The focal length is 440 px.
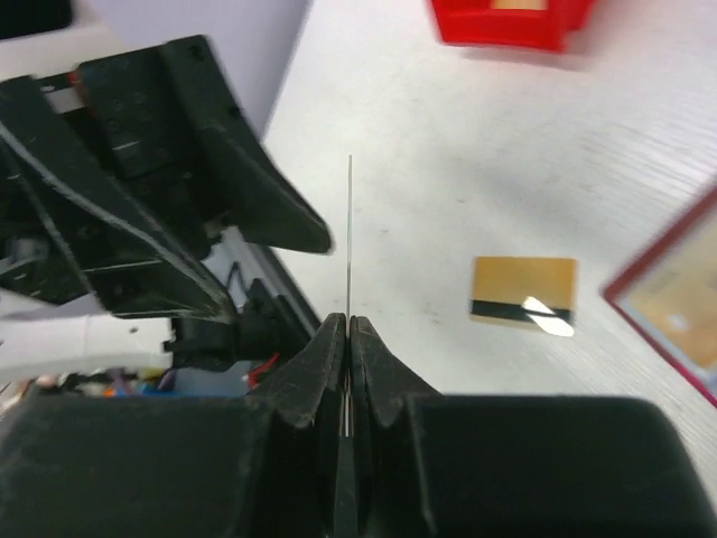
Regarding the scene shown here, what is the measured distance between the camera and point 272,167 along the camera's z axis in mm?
194

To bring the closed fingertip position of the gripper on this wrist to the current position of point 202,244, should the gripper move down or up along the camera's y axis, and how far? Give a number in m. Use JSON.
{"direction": "up", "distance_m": 0.030}

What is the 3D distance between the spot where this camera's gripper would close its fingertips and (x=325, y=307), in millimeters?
383

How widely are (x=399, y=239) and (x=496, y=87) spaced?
160mm

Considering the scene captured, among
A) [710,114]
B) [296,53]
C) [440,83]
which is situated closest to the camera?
[710,114]

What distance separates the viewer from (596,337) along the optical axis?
28.7 centimetres

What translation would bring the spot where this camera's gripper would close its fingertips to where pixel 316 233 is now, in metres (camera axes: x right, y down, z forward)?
(-0.014, -0.033, 0.034)

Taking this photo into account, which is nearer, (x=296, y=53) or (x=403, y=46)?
(x=403, y=46)

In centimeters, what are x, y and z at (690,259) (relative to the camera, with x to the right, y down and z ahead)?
(18.6, -0.4, 24.3)

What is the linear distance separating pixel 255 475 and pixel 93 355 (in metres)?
0.501

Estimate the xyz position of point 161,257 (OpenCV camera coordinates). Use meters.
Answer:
(-0.072, -0.004, 0.163)

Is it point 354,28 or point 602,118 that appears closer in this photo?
point 602,118

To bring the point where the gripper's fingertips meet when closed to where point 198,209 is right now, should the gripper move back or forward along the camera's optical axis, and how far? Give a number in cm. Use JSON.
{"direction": "forward", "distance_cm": 7.9}

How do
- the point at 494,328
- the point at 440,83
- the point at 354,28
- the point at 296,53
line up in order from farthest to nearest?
the point at 296,53, the point at 354,28, the point at 440,83, the point at 494,328

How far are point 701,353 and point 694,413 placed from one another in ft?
0.115

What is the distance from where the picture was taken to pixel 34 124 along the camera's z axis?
0.164m

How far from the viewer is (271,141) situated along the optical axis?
67.6 centimetres

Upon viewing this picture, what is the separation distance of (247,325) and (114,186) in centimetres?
40.9

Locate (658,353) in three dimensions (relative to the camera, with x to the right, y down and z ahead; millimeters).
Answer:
(177, 50, 256)

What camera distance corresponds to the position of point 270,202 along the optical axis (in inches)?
7.67

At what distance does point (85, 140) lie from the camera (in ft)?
0.628

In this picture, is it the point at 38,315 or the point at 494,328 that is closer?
the point at 494,328

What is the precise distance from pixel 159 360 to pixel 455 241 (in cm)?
34.4

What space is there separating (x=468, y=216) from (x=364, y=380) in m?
0.308

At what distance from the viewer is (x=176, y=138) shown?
0.212 m

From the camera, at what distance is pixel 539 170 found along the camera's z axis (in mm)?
328

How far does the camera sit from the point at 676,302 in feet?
0.806
